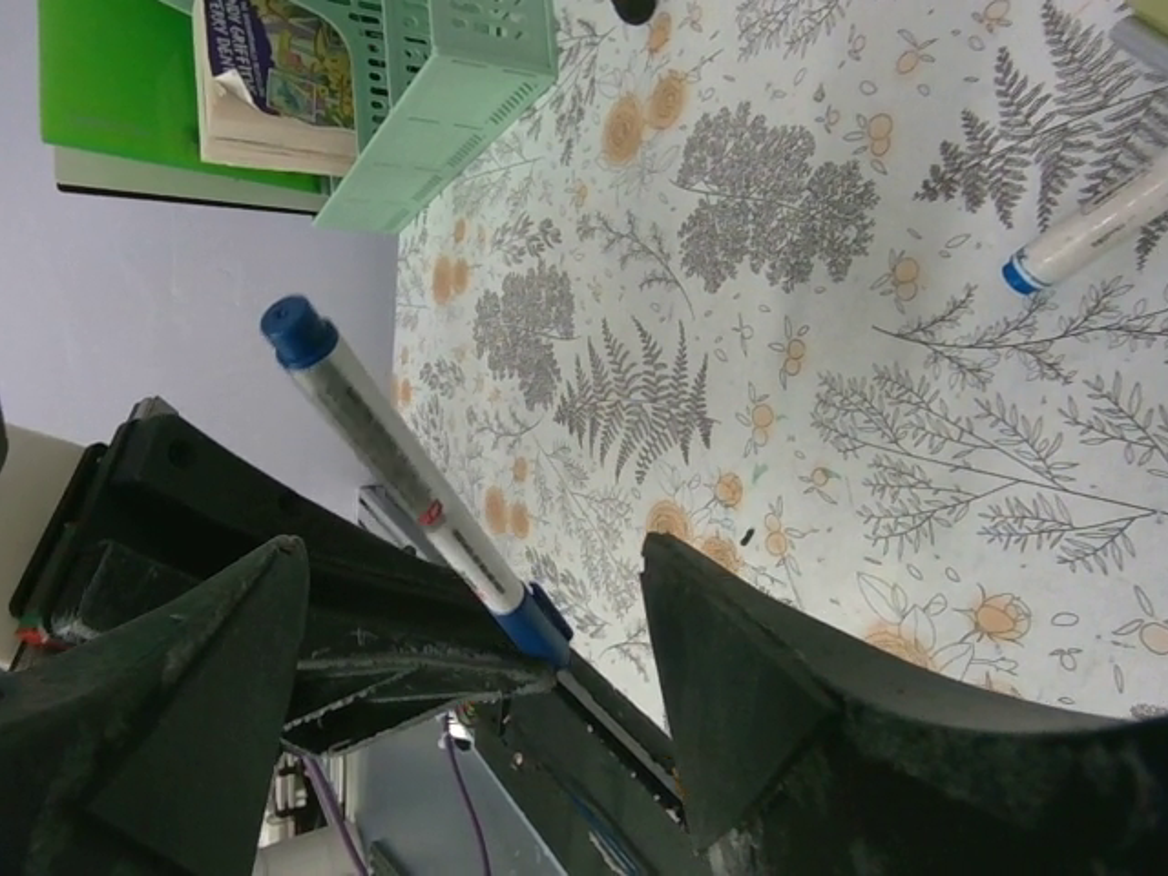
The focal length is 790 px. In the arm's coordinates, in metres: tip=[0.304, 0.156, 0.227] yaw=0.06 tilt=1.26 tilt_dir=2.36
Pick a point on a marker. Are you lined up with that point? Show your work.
Marker: pixel (318, 360)
Spot straight below the gripper: (1126, 476)
Error right in the picture ≈ 0.015 m (measured parallel to the ground, though from here the point appears left of the landing spot)
Error up in the picture ≈ 0.033 m
Picture right, in the arm's axes = (cos(yaw), sin(yaw)) = (cos(0.06), sin(0.06)) = (0.998, 0.060)
Picture up, in the arm's axes = (-sin(yaw), cos(yaw)) = (-0.060, 0.998)
Move = error right · picture right + error up · picture up = 0.015 · (0.998, 0.060) + 0.033 · (-0.060, 0.998) = (0.013, 0.034) m
New position = tip + move = (0.304, 0.156) + (0.013, 0.034) = (0.317, 0.190) m
Length of the move = √(0.013² + 0.034²) = 0.036 m
Lined up (within 0.02 m)? 0.036 ≥ 0.02, so no
